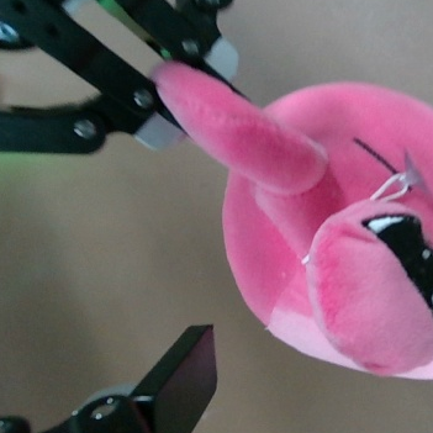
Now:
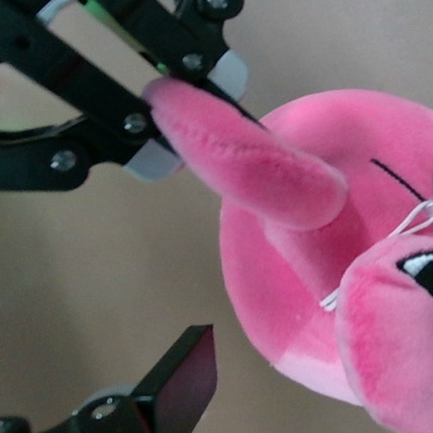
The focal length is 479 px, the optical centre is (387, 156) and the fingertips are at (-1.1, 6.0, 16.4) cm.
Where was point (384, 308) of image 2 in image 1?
[346, 256]
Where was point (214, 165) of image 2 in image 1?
[209, 132]
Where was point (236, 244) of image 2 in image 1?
[234, 213]
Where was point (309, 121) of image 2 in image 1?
[300, 107]
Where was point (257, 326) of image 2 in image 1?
[250, 286]
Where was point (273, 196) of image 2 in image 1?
[259, 160]
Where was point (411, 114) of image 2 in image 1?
[394, 101]
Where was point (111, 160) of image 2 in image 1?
[123, 130]
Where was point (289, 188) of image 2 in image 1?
[273, 153]
